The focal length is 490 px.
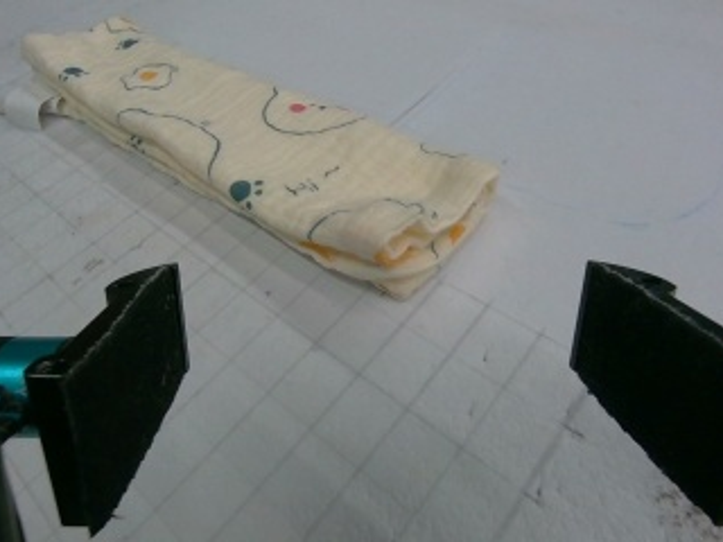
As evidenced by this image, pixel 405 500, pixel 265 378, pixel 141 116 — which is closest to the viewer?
pixel 405 500

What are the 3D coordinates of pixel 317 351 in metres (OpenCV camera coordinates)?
(-0.015, 0.028, 0.168)

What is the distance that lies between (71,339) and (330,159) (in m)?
0.147

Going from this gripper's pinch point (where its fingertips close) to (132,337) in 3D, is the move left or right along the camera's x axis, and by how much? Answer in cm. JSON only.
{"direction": "left", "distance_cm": 3.9}

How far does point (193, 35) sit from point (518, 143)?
0.795 feet

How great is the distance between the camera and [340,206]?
0.176 metres

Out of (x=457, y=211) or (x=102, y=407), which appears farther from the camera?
(x=457, y=211)

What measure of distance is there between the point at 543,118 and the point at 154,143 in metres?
0.182

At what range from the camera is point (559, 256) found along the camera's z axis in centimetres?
18.5

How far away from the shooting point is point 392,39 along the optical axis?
29.9cm

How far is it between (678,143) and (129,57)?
285 mm

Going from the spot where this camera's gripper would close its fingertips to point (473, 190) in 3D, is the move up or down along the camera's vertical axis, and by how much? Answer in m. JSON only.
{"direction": "up", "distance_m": 0.035}

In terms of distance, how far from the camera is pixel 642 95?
0.241 meters

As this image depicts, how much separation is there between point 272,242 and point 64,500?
0.145m

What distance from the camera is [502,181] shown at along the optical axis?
0.698ft

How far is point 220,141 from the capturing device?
21.0 cm

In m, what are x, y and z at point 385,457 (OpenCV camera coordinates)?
(0.007, 0.054, 0.144)

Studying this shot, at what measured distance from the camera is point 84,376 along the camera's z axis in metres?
0.065

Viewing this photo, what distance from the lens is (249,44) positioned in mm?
317

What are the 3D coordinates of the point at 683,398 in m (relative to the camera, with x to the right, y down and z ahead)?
(0.048, 0.019, 0.076)

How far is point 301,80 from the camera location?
28.0 cm

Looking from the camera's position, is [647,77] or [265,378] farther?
[647,77]

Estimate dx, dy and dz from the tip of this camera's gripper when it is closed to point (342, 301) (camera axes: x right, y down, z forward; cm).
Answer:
(-0.8, 0.5, 6.8)

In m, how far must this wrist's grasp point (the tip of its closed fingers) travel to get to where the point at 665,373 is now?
0.058

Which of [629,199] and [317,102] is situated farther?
[317,102]

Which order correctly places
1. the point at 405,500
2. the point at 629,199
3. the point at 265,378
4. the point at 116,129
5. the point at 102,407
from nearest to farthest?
the point at 102,407, the point at 405,500, the point at 265,378, the point at 629,199, the point at 116,129

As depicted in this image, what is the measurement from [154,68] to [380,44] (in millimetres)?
133
